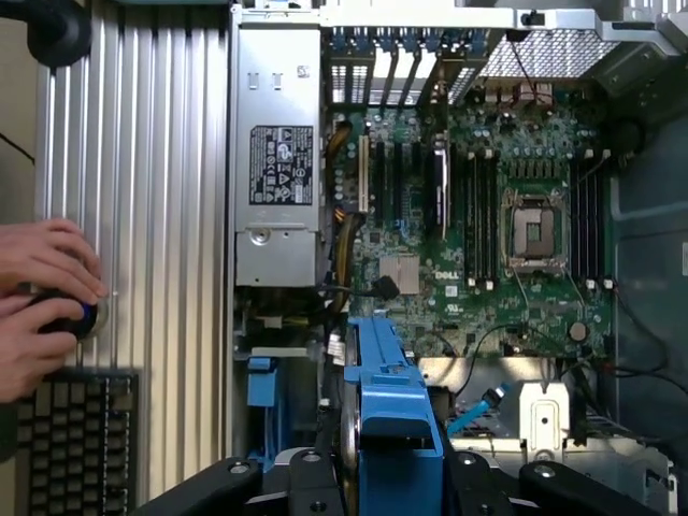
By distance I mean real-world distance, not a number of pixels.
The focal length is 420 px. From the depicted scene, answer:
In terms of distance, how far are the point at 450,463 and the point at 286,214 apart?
0.264m

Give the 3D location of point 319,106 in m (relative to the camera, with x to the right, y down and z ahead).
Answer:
(-0.019, -0.128, 0.346)

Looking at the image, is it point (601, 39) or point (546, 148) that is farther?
point (546, 148)

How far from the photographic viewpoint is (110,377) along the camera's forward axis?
479 mm

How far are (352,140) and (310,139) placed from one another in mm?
158

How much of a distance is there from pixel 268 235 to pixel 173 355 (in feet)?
0.834

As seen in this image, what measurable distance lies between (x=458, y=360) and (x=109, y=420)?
402 millimetres

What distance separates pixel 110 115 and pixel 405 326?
43.6 cm

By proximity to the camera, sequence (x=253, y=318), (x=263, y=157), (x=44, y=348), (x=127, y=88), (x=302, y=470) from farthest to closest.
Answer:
(x=127, y=88) → (x=44, y=348) → (x=253, y=318) → (x=263, y=157) → (x=302, y=470)

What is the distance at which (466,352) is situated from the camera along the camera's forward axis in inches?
18.99

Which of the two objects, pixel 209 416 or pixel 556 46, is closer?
pixel 556 46

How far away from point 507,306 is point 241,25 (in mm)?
393

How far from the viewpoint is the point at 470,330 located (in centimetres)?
48.4

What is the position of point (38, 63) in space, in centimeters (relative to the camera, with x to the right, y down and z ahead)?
(-37.1, -24.2, 50.9)

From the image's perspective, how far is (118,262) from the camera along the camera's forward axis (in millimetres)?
508

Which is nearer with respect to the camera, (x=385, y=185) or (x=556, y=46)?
(x=556, y=46)

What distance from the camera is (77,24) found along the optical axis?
0.503 metres

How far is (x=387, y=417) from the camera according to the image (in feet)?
0.329

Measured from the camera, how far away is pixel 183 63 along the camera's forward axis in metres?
0.511

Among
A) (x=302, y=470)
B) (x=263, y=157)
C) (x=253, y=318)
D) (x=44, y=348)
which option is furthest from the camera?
(x=44, y=348)

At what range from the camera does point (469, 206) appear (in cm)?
47.4

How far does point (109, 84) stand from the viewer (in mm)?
511

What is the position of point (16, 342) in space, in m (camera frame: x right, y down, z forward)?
(-0.307, 0.075, 0.393)
